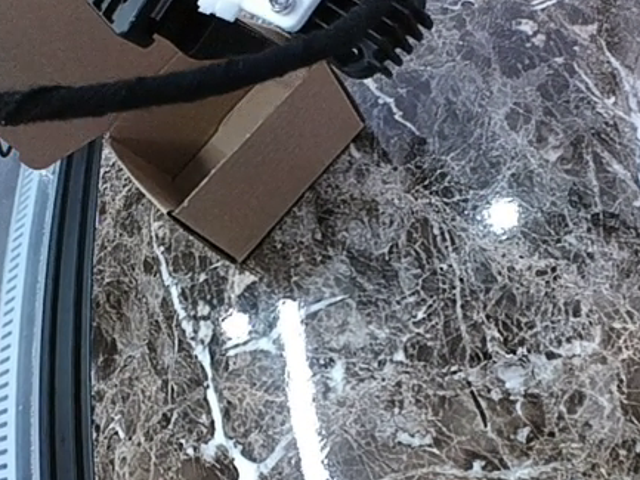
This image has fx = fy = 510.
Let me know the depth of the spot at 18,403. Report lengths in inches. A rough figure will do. 12 inches
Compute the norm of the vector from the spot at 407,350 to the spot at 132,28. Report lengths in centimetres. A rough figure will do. 17 centimetres
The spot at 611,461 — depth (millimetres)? 162 millimetres
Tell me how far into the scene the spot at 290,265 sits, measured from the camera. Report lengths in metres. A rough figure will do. 0.27 metres
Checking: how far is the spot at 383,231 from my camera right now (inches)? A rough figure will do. 10 inches
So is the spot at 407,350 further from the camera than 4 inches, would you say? yes
